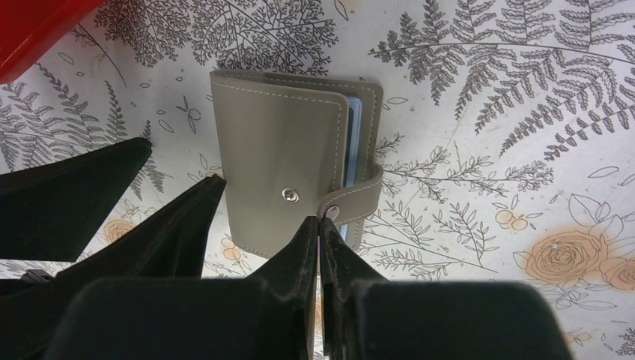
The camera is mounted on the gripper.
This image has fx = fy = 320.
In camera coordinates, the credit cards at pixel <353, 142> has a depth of 155mm.
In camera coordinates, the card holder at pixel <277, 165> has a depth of 163mm.
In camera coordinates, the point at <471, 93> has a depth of 149mm.
